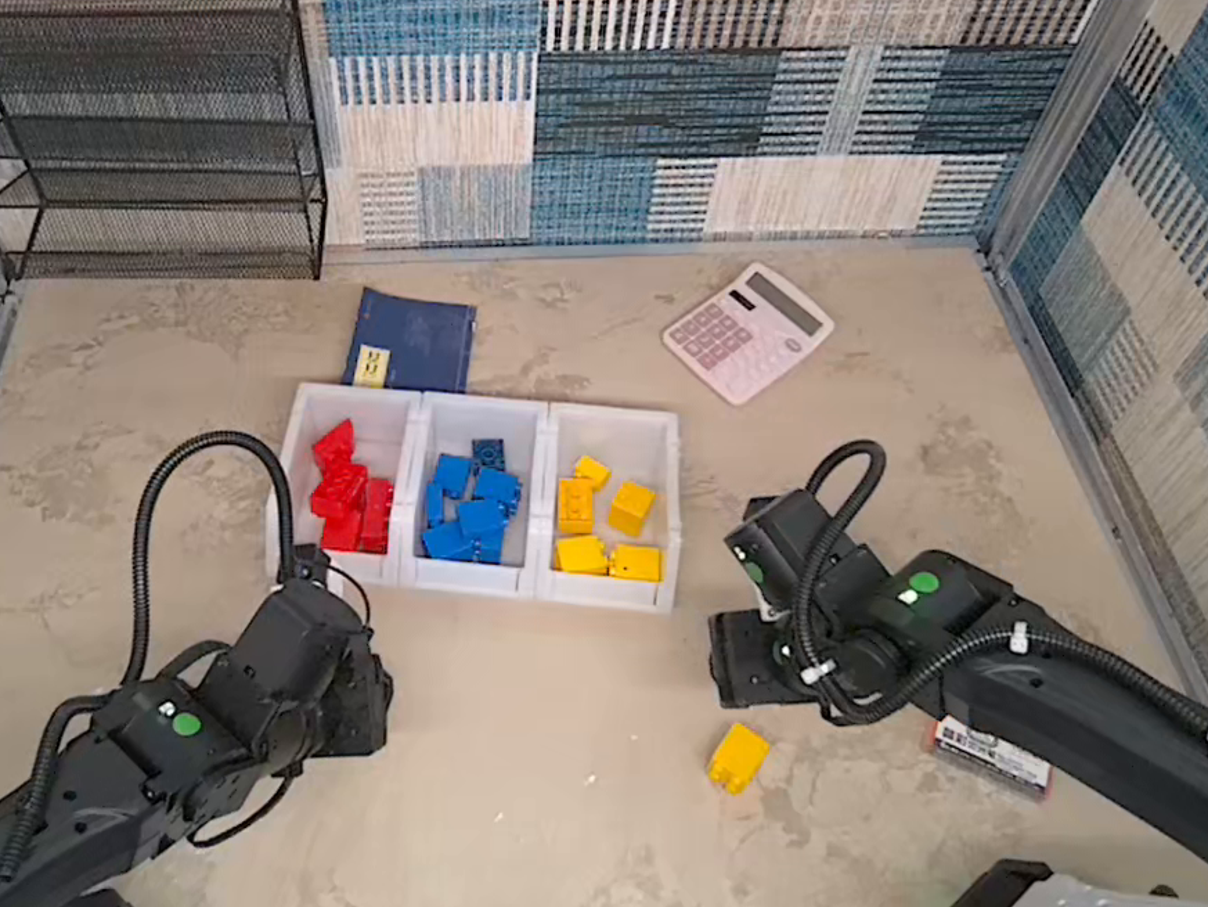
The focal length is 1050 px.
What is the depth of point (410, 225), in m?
1.24
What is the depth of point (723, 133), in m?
1.16
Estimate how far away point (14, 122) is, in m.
1.09
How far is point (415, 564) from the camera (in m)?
0.93
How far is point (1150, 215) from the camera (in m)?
1.00
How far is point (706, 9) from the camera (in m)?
1.04
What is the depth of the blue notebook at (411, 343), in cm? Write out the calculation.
Endpoints: (351, 332), (471, 354)
Physical size ~ 13.0 cm
Apparent size = sqrt((471 - 351)**2 + (354 - 332)**2) = 122 px
Distance = focal length * physical size / apparent size = 1050 * 13.0 / 122 = 111.9 cm
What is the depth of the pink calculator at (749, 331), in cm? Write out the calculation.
Endpoints: (713, 288), (785, 374)
Physical size ~ 12.5 cm
Apparent size = sqrt((785 - 713)**2 + (374 - 288)**2) = 112 px
Distance = focal length * physical size / apparent size = 1050 * 12.5 / 112 = 117.2 cm
